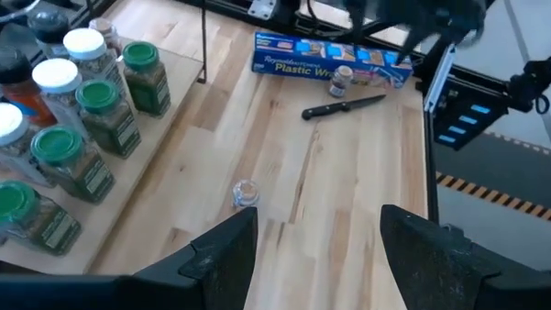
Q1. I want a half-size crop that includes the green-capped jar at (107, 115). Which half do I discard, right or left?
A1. right

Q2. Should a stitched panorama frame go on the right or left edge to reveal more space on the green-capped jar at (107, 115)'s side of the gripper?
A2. left

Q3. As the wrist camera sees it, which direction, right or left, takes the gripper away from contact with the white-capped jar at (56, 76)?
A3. right

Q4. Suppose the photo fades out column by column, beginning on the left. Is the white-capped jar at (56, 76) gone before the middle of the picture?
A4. yes

